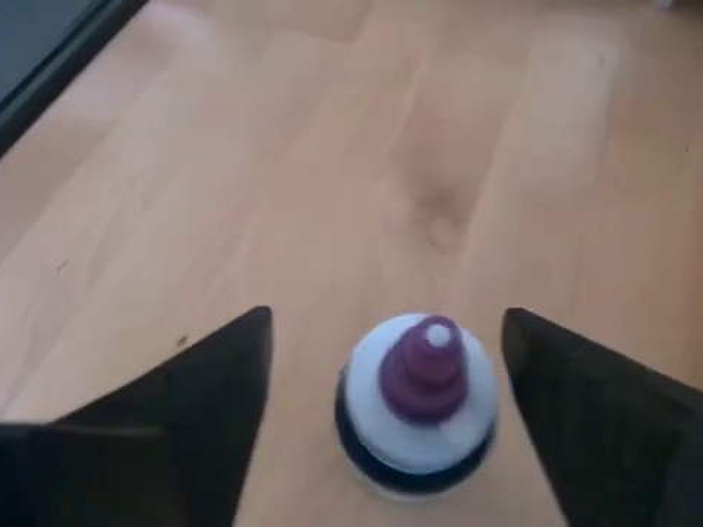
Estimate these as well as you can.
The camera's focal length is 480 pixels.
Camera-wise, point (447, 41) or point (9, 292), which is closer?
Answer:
Point (9, 292)
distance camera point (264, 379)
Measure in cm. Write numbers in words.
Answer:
Eleven centimetres
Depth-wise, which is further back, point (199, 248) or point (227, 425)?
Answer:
Point (199, 248)
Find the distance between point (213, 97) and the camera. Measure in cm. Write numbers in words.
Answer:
Twenty-two centimetres
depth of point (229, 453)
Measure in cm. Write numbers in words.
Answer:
Eight centimetres
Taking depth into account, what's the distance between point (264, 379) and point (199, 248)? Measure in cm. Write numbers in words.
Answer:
Ten centimetres
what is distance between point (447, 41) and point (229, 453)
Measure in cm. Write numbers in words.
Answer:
Twenty-two centimetres
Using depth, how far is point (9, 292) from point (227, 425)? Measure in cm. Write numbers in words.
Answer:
Fifteen centimetres
